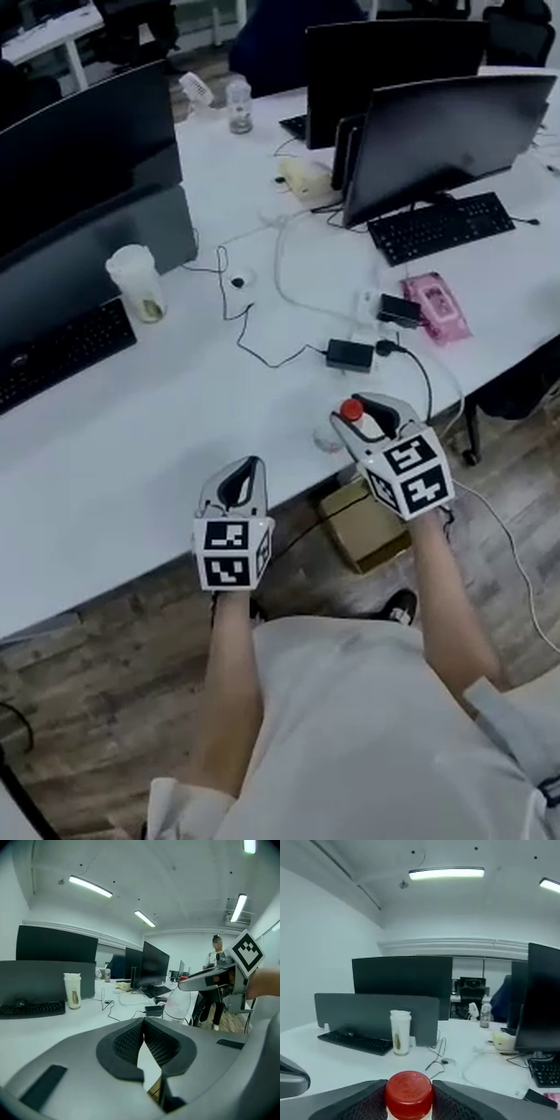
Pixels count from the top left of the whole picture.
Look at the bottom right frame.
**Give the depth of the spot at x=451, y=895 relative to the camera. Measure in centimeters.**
320.0cm.

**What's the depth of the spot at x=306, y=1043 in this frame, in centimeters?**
57.0cm.

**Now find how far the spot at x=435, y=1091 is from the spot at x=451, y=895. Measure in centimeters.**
386.0cm.

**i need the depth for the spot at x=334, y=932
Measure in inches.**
80.0in.

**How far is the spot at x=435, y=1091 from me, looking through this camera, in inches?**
3.1in.

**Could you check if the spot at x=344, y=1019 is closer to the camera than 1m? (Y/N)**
Y.

